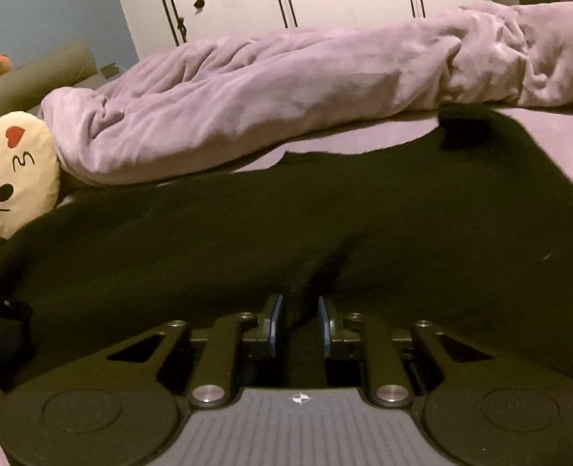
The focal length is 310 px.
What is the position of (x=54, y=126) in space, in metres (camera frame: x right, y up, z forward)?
(-0.531, 0.238, 0.534)

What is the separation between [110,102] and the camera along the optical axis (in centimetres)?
51.7

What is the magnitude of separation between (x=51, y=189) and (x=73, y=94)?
0.775 ft

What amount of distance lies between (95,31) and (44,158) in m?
1.796

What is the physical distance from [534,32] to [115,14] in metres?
2.539

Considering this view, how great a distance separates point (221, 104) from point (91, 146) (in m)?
0.256

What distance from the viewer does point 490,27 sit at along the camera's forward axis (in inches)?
12.41

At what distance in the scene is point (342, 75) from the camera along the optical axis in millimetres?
365

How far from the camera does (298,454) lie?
0.137 feet

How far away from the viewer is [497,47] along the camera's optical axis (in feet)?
1.011

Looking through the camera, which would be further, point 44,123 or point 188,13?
point 188,13

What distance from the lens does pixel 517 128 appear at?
17.4cm

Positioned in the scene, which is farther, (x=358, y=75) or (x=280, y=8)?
(x=280, y=8)

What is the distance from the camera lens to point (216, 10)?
1.642 m

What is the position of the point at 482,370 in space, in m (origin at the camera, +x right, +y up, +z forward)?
(0.045, -0.032, 0.056)

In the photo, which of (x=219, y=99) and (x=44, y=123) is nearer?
(x=219, y=99)

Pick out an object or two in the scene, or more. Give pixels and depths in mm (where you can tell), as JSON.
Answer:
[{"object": "bunched mauve duvet", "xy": [276, 88], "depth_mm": 385}, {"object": "black knit garment", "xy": [338, 218]}, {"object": "olive bolster", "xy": [34, 80]}]

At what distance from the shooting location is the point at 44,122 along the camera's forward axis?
537 millimetres
